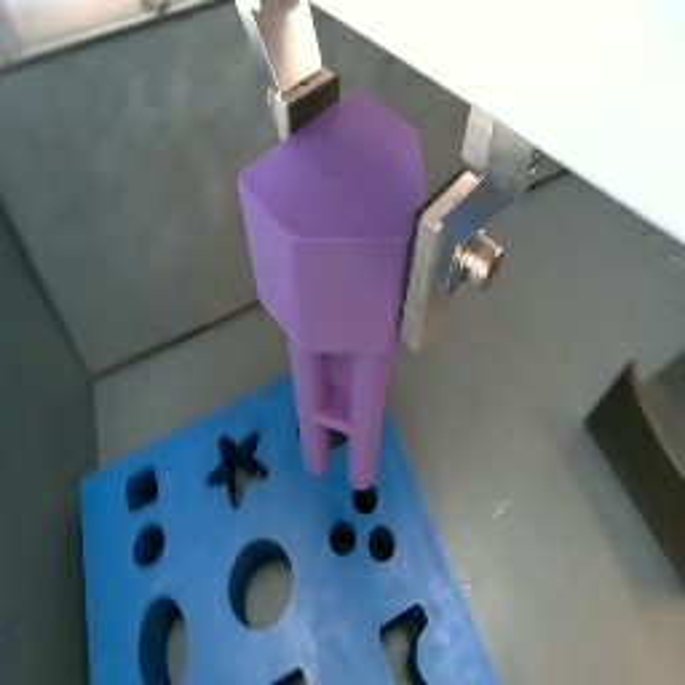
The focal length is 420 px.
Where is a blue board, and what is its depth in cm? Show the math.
Pixel: (164, 539)
Endpoints: (84, 532), (434, 532)
Size in pixels = 434 - 84 = 350 px
True size ≈ 24.8 cm
Depth = focal length * true size / size in pixels = 420 * 24.8 / 350 = 29.8 cm
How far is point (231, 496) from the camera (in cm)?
31.2
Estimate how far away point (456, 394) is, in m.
0.386
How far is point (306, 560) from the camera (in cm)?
28.3
